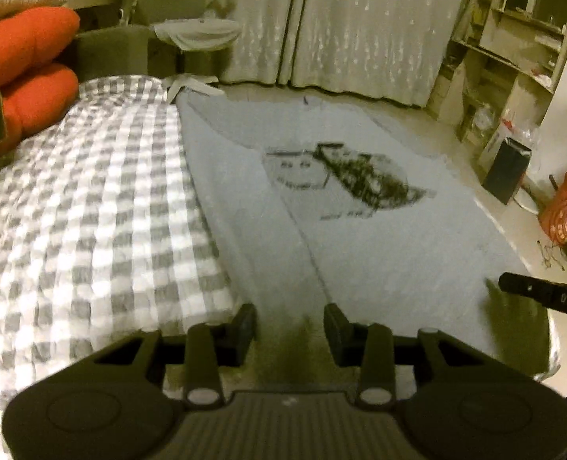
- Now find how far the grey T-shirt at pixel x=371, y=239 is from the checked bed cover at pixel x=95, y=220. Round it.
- 10 inches
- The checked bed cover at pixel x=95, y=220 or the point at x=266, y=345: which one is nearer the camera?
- The point at x=266, y=345
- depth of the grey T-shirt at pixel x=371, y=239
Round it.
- 11 inches
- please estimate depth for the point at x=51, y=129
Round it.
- 15 inches
